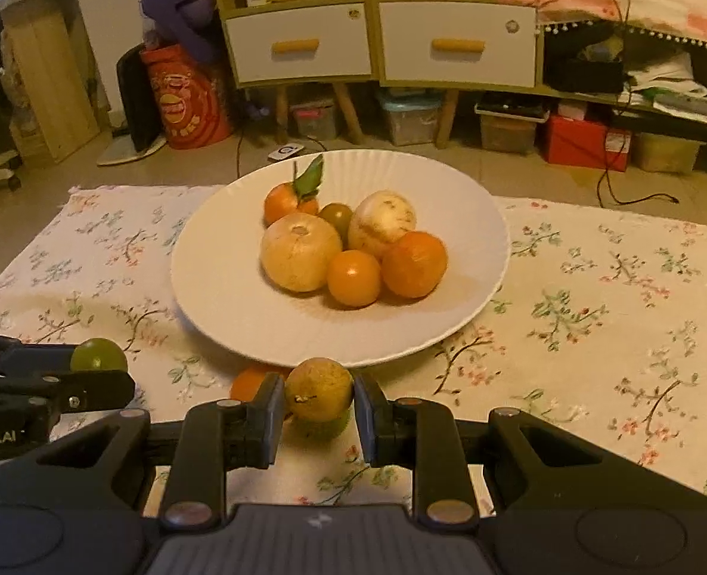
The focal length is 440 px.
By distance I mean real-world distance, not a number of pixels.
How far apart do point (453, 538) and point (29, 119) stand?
75.28 inches

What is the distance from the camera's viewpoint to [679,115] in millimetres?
775

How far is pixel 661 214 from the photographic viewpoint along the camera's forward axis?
2.746 feet

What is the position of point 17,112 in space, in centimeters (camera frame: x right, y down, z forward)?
(-132.5, -70.2, 128.9)

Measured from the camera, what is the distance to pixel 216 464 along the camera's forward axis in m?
0.070

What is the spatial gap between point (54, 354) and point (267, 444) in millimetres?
151

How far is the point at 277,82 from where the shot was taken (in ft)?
3.475

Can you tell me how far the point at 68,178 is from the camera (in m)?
1.308

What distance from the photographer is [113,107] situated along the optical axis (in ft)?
4.998

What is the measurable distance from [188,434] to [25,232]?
4.593ft

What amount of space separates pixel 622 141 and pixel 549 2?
387 mm

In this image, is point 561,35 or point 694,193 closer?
point 561,35

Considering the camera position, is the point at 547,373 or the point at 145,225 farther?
the point at 145,225

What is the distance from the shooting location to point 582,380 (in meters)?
0.215

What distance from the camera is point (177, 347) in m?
0.261

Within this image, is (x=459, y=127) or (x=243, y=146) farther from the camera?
(x=243, y=146)

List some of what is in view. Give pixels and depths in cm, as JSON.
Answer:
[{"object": "small yellow-brown fruit", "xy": [319, 390], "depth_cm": 13.4}, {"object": "plate", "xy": [215, 293], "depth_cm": 25.6}]

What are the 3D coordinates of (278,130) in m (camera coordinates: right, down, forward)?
(-0.208, -0.447, 1.194)
